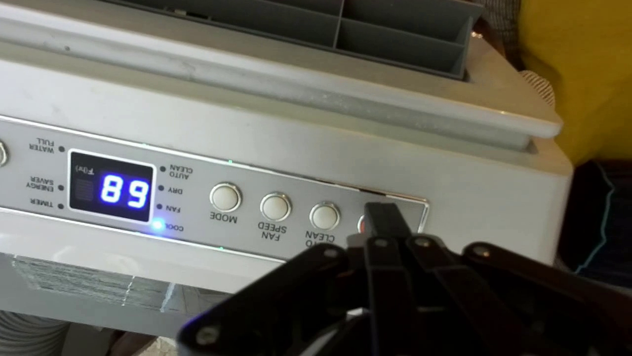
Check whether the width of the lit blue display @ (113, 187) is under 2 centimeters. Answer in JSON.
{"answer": false}

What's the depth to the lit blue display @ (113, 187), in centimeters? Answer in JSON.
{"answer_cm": 18.1}

